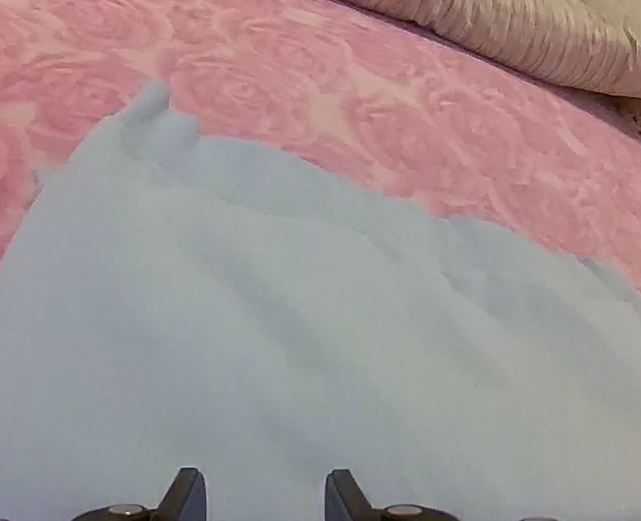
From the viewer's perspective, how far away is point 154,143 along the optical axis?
12.50 inches

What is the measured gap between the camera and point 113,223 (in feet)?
0.845

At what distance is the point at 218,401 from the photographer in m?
0.206

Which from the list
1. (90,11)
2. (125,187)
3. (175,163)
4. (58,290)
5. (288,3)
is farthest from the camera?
(288,3)

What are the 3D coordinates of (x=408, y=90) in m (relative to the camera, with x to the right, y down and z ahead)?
(0.085, -0.165, 0.583)

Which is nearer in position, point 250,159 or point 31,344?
point 31,344

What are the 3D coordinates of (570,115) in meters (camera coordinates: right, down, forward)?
(0.330, -0.198, 0.765)

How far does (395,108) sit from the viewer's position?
541 millimetres

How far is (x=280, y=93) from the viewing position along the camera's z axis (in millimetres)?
474

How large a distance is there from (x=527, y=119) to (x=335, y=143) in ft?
1.079

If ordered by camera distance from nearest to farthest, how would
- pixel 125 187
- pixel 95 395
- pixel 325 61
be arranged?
pixel 95 395
pixel 125 187
pixel 325 61

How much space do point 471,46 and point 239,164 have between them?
20.60 inches

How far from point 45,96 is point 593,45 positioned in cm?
71.1

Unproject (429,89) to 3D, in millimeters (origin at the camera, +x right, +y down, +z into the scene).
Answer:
(111, -173, 607)

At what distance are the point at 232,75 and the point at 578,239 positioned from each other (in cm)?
31.5

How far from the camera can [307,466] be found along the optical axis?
196mm

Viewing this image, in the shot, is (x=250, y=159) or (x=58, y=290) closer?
(x=58, y=290)

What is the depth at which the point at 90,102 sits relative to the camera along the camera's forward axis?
14.40 inches

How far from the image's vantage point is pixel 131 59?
42.6cm

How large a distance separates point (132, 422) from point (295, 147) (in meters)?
0.269

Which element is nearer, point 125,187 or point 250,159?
point 125,187

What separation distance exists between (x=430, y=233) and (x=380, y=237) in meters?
0.046

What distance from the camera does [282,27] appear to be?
0.575 metres
